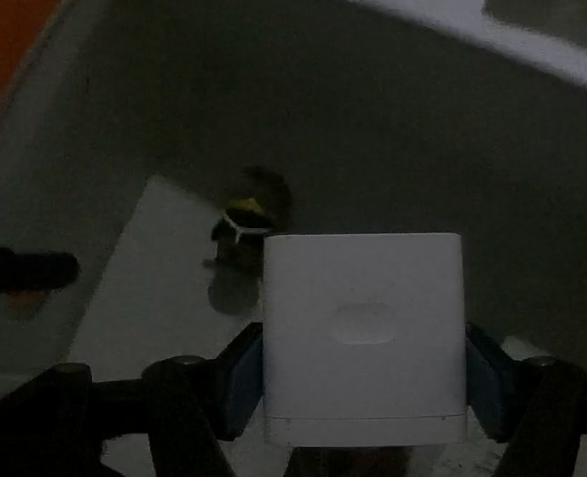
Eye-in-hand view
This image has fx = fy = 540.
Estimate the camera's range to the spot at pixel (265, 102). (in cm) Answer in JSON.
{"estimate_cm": 34.0}
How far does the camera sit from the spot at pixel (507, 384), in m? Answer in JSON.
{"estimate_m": 0.097}
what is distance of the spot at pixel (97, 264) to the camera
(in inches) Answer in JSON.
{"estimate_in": 13.0}
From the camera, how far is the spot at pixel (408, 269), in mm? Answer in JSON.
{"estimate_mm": 124}
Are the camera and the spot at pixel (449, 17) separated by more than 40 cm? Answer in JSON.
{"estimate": false}
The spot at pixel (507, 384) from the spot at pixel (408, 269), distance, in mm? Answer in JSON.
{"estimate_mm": 38}
